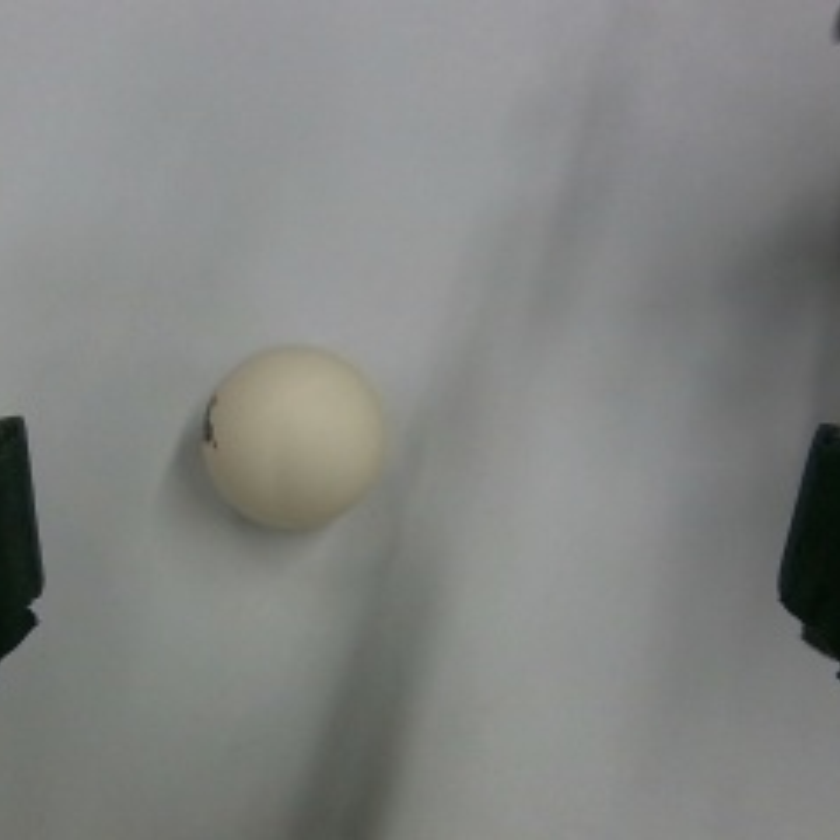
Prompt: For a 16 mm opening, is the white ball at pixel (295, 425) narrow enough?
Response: No.

